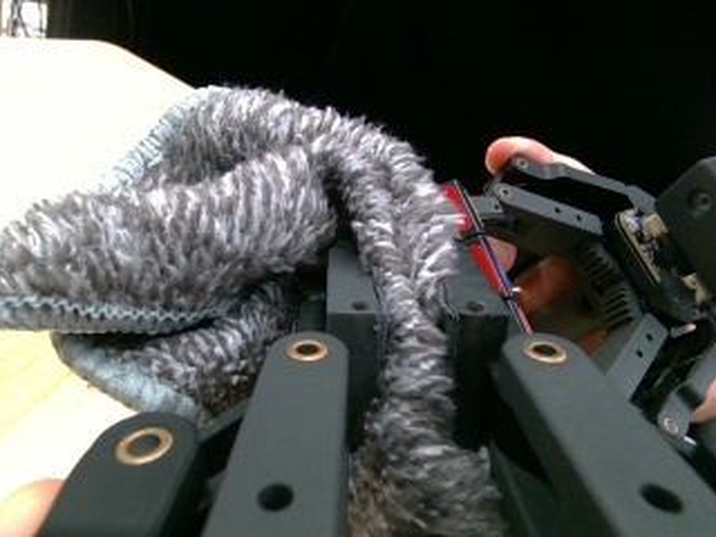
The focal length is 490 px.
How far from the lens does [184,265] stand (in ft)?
0.287

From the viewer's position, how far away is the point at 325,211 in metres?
0.099

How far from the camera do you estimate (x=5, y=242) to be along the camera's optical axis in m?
0.078

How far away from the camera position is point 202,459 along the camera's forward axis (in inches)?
2.50

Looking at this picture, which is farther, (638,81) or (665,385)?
(638,81)

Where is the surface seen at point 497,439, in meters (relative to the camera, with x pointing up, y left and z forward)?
(-0.027, -0.022, 0.077)

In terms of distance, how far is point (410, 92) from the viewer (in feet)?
3.324

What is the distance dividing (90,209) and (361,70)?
3.477 ft

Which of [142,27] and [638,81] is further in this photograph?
[142,27]

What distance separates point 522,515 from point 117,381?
0.074 m

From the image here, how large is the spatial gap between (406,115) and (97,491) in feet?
3.432

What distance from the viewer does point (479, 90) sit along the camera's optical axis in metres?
0.946

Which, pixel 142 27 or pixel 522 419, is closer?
pixel 522 419

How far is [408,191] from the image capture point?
9.8 cm

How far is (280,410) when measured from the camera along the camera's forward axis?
0.201ft

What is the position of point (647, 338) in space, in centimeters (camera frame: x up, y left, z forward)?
(-2.4, -10.0, 17.0)

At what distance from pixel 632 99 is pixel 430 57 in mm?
376

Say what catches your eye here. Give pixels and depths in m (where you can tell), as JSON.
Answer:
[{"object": "cube", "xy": [486, 256]}, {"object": "fuzzy grey cloth", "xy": [242, 211], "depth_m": 0.090}]
